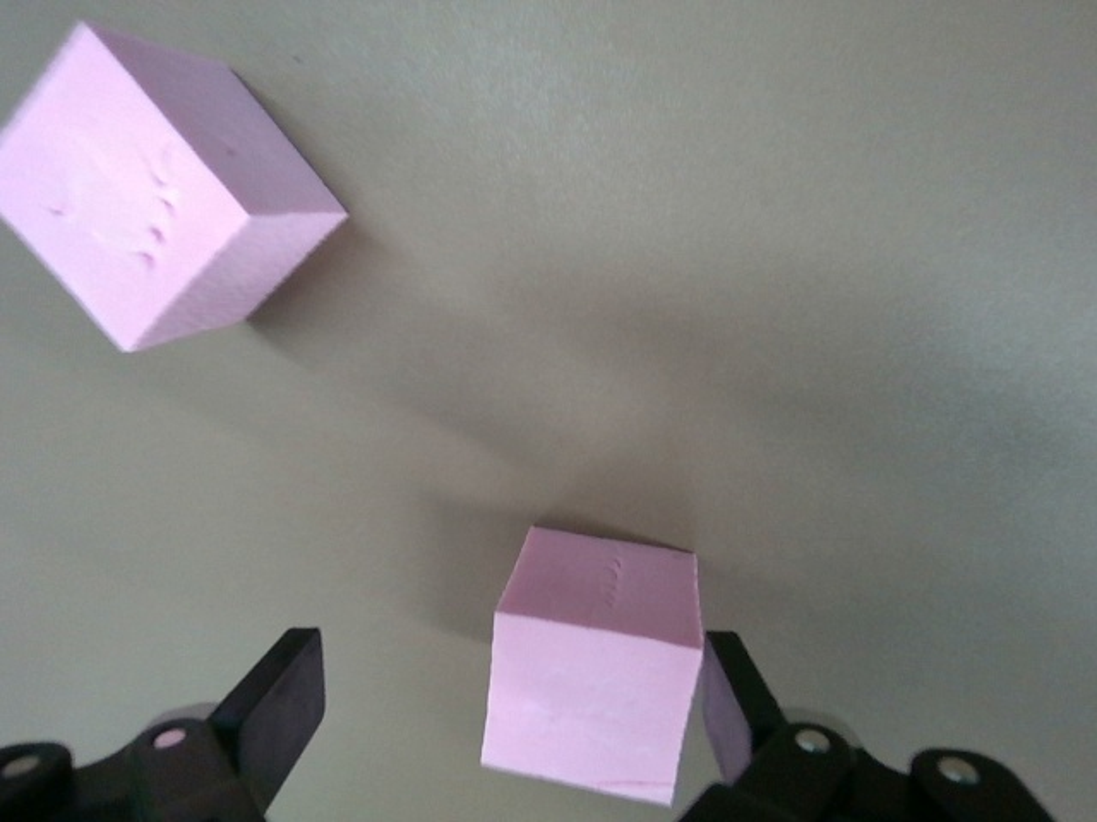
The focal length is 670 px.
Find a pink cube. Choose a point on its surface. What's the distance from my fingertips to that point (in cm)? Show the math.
Where the fingertips would meet: pixel (512, 669), depth ~ 16.4 cm
Pink cube: pixel (592, 668), depth ~ 20.1 cm
Forward = object depth - fingertip depth = 20.1 - 16.4 = 3.7 cm
Right of the fingertips ~ 2.2 cm
Down from the fingertips ~ 1.4 cm
Total distance = sqrt(forward**2 + right**2 + down**2) = sqrt(3.7**2 + 2.2**2 + 1.4**2) = 4.5 cm
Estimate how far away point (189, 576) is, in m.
0.289
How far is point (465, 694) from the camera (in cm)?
28.5
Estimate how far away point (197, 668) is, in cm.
30.4
